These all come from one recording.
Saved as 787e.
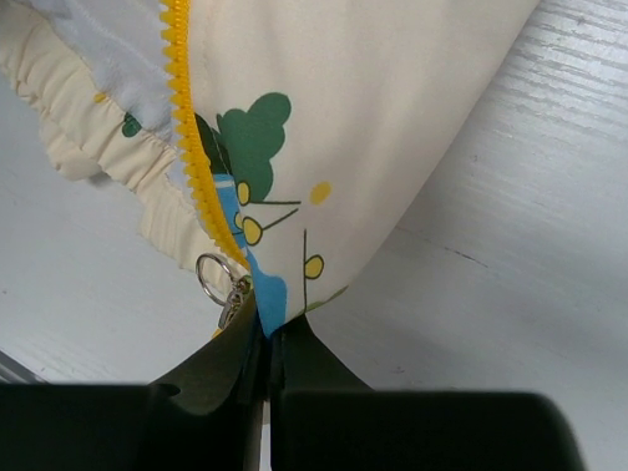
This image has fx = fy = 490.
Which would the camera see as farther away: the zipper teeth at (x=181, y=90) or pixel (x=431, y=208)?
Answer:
pixel (x=431, y=208)
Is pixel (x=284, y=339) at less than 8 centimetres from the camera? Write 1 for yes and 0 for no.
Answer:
0
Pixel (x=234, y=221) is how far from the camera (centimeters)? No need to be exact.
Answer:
10 centimetres
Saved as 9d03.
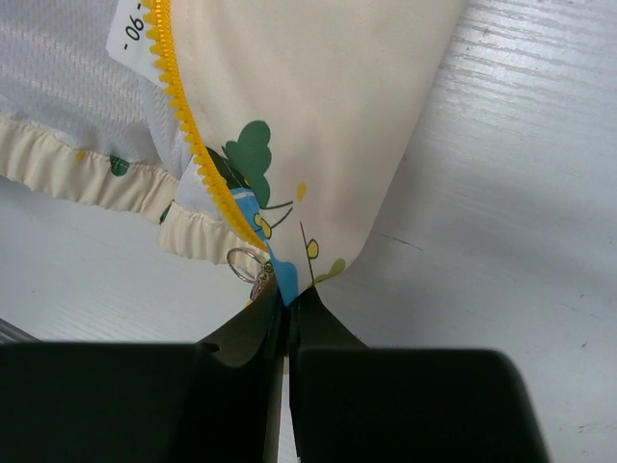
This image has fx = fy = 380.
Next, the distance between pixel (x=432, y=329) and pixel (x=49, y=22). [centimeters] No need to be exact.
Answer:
20 centimetres
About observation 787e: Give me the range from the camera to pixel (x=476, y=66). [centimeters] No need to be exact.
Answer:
13 centimetres
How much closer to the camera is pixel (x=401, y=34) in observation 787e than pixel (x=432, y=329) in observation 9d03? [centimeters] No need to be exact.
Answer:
5 centimetres
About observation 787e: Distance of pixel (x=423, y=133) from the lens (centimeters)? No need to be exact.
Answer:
12 centimetres
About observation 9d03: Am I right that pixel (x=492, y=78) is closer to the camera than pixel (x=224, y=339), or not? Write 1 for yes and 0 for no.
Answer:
0
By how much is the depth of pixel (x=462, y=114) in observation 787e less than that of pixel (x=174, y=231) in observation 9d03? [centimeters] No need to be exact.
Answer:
4 centimetres
